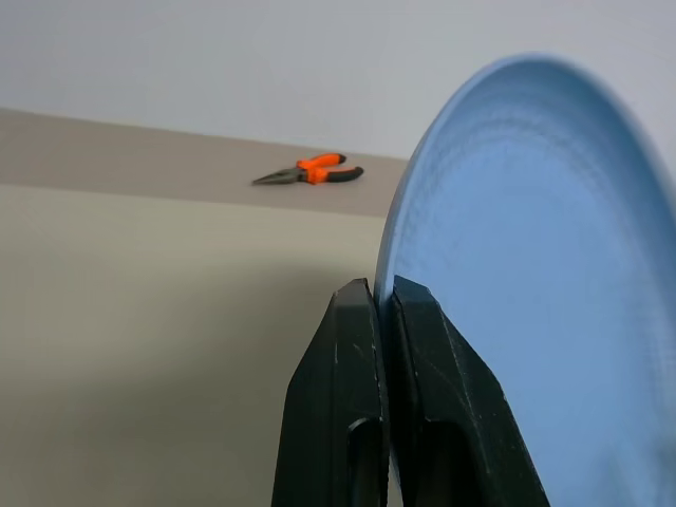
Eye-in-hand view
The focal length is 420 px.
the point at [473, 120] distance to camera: 137 millimetres
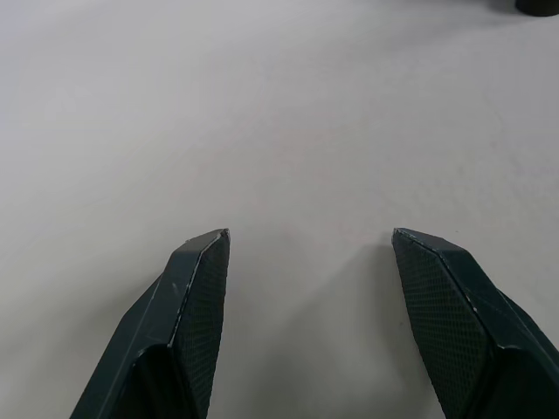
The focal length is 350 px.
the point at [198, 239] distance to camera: 88 millimetres
